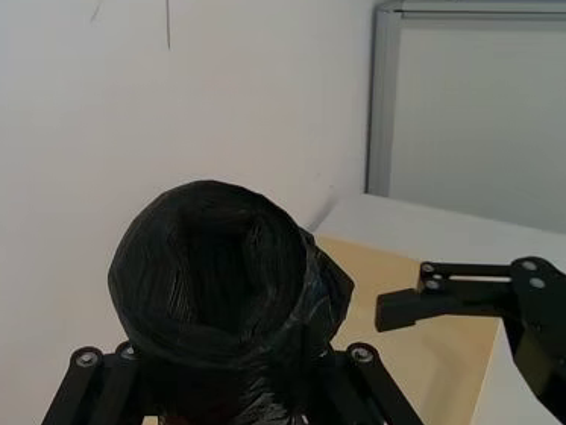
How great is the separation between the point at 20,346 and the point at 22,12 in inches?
8.04

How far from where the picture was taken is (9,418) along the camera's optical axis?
367 mm

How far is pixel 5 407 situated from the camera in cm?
36.1

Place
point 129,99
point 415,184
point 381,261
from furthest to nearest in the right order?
point 415,184, point 381,261, point 129,99

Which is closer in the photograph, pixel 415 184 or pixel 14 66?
pixel 14 66

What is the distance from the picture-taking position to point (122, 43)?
39.6 centimetres

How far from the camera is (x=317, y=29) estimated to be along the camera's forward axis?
0.684 m

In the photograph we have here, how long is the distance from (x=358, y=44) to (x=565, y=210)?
0.369 m

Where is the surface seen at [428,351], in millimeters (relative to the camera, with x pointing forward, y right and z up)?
(599, 140, -136)

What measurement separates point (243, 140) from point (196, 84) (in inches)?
4.18

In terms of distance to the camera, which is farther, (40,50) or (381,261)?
(381,261)

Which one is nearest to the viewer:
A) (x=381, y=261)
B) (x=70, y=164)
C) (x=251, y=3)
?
(x=70, y=164)

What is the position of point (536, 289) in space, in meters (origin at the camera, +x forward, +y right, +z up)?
(0.245, 0.097, -0.030)

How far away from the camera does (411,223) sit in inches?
31.96

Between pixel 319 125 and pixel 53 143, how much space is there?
0.436 m

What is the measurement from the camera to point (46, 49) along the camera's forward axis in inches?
13.22

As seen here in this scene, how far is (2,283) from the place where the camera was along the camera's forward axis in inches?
13.42

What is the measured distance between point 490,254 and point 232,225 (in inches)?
26.12

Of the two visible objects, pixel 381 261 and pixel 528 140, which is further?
pixel 528 140

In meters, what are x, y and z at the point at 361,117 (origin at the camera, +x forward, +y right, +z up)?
(0.889, 0.110, 0.135)

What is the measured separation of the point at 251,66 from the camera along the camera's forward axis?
0.564 metres

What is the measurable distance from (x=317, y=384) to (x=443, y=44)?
2.492 feet

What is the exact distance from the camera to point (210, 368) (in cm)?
12.7
